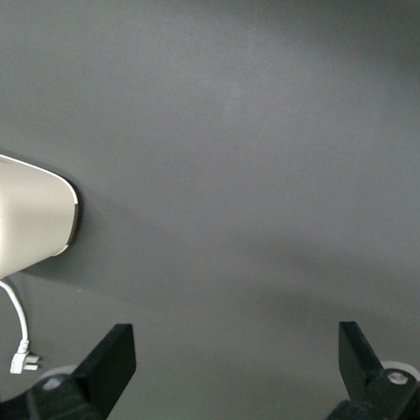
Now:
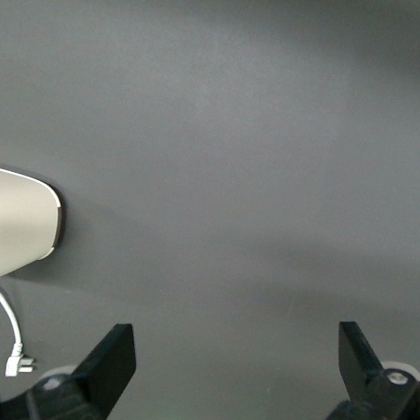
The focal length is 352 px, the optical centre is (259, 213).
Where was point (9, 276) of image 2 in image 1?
[21, 272]
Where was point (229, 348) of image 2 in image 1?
[241, 360]
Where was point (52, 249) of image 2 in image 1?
[67, 246]
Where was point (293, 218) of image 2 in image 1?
[318, 231]
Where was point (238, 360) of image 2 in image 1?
[249, 374]
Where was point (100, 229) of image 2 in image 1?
[116, 229]
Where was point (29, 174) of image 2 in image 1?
[48, 168]
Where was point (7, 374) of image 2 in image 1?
[12, 371]
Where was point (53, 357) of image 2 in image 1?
[59, 357]
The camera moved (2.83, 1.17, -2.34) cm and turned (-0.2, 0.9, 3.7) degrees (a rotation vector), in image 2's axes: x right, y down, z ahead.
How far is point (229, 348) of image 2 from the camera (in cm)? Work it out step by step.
Match in image 1: (241, 360)
Lens distortion: small
Corrected for the turn = (241, 360) rotated by (0.2, -0.9, -3.7) degrees = (245, 360)
Shift in x = 245 - 229 = 16 px
Pixels from centre = 245 - 259 = -14 px
Depth = (focal length * move right - pixels from centre * move ahead) / shift = (352 * 2.83 - (-14) * (-2.34)) / 16 = (996.16 - 32.76) / 16 = 963.4 / 16 = 60.2 cm
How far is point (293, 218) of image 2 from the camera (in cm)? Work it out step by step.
Match in image 1: (318, 231)
Lens distortion: small
Corrected for the turn = (318, 231) rotated by (0.2, -0.9, -3.7) degrees = (313, 226)
Shift in x = 313 - 293 = 20 px
Pixels from centre = 313 - 259 = 54 px
Depth = (focal length * move right - pixels from centre * move ahead) / shift = (352 * 2.83 - 54 * (-2.34)) / 20 = (996.16 - (-126.36)) / 20 = 1122.52 / 20 = 56.1 cm
